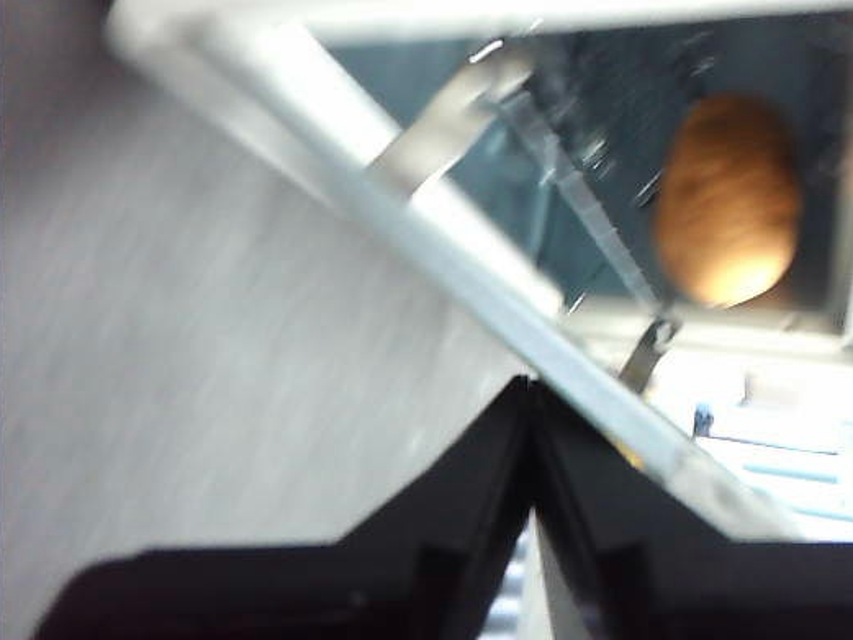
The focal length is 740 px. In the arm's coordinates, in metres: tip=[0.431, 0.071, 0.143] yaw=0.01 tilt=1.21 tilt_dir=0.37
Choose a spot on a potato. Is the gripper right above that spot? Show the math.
Potato: pixel (731, 198)
Spot straight below the gripper: (535, 426)
Gap right in the picture ≈ 0.185 m
Gap up in the picture ≈ 0.045 m
Picture right, in the arm's axes = (cos(yaw), sin(yaw)) = (cos(0.01), sin(0.01)) = (1.000, 0.010)
Picture up, in the arm's axes = (-sin(yaw), cos(yaw)) = (-0.010, 1.000)
Move = gap right × picture right + gap up × picture up = 0.185 × (1.000, 0.010) + 0.045 × (-0.010, 1.000) = (0.185, 0.047) m
Target = tip + move = (0.431, 0.071) + (0.185, 0.047) = (0.616, 0.118) m
Distance to move = √(0.185² + 0.047²) = 0.191 m
Lined up (within 0.02 m)? 0.191 ≥ 0.02, so no
